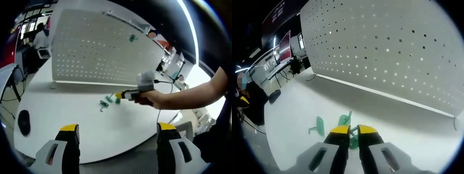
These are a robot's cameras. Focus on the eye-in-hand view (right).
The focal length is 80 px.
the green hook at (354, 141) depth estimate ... 12 centimetres
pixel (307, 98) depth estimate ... 23 centimetres
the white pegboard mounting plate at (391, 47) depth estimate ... 12 centimetres
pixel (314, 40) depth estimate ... 22 centimetres
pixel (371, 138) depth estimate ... 7 centimetres
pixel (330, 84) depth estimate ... 28 centimetres
